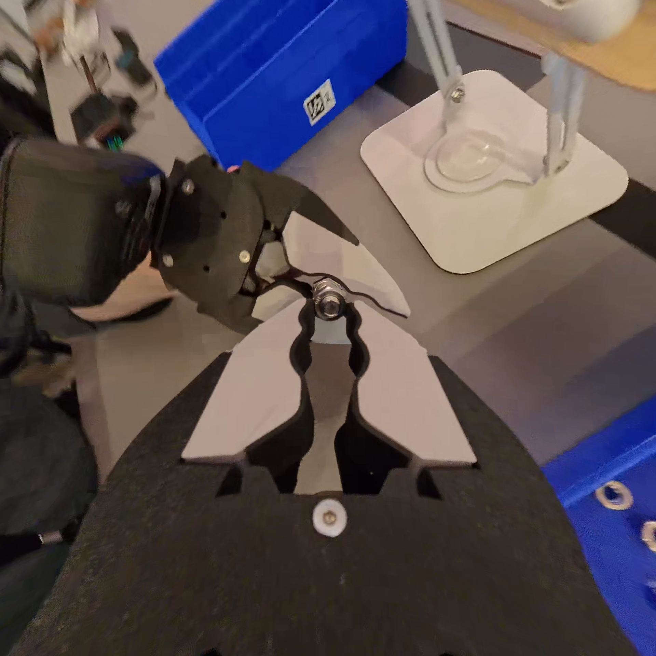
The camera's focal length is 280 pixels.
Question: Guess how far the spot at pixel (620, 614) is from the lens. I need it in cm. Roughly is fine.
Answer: Roughly 16 centimeters from the viewpoint.

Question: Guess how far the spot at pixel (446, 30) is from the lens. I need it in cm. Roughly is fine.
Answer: 24 centimeters.

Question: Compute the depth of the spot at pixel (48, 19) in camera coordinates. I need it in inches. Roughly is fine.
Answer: It's roughly 44 inches from the lens.

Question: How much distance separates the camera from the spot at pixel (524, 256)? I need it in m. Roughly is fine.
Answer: That's 0.24 meters.

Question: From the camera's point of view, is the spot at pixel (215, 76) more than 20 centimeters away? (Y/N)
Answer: Y

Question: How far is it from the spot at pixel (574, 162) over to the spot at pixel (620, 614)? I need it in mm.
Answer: Best guess: 332 millimeters.

